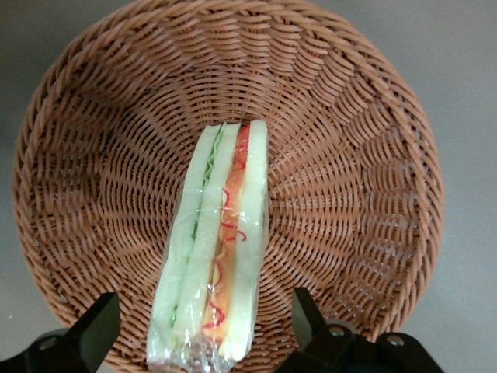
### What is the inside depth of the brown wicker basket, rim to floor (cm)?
4.5 cm

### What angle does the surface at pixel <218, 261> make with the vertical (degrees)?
46 deg

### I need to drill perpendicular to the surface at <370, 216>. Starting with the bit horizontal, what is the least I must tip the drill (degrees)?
28 deg

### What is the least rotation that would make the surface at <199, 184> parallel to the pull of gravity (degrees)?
41 deg

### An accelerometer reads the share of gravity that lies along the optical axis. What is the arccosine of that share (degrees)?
11 deg

